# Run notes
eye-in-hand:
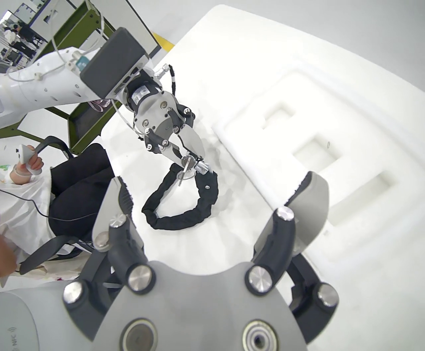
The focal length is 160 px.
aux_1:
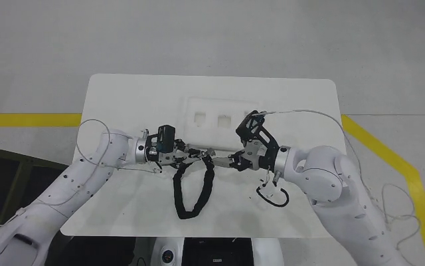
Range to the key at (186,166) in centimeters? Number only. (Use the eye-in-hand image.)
20.4

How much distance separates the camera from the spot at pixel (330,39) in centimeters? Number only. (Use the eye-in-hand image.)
89.4

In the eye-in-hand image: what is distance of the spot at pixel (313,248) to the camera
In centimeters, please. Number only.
20.5

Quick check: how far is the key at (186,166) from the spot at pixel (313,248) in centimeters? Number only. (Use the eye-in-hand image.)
20.4

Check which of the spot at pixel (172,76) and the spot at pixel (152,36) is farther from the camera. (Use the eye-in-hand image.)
spot at pixel (152,36)

